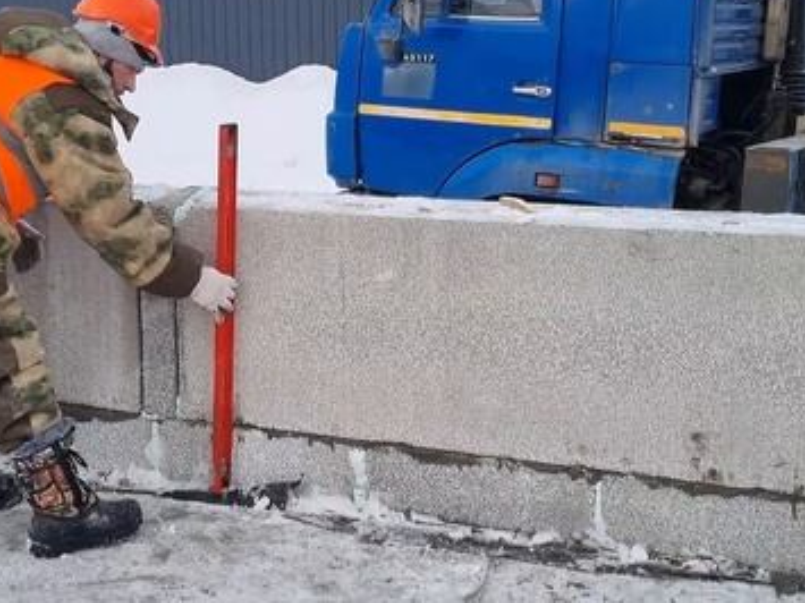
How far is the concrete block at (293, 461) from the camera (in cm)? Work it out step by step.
Edges: (235, 456), (352, 466)
Physical size ≈ 36.8 cm
Size in the image = √((352 - 235)² + (466 - 456)²) = 117 px
Focal length ≈ 1330 px
Distance from the camera = focal length × physical size / size in the image = 1330 × 36.8 / 117 = 418.3 cm
